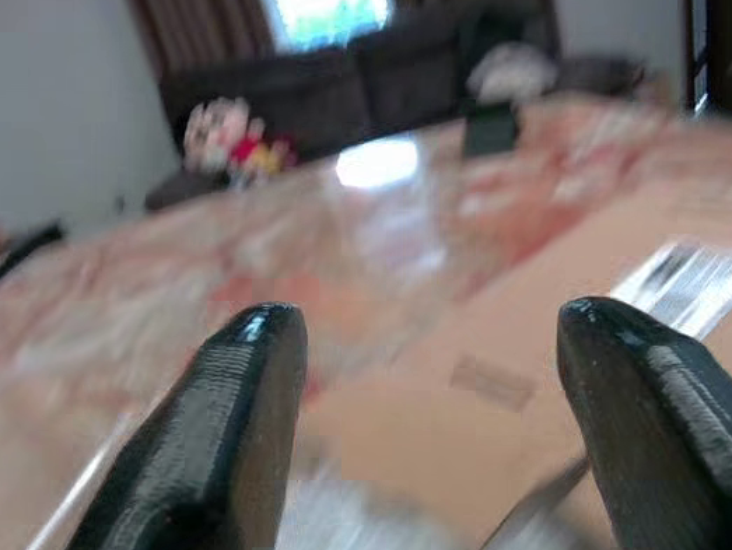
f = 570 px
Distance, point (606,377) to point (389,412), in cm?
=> They're about 15.1 cm apart.
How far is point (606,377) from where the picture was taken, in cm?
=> I'd say 8.1 cm.
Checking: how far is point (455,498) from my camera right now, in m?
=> Estimated at 0.171 m.
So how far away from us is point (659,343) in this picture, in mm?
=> About 73 mm.
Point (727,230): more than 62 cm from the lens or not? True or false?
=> False.
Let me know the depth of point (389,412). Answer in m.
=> Roughly 0.224 m from the viewpoint.
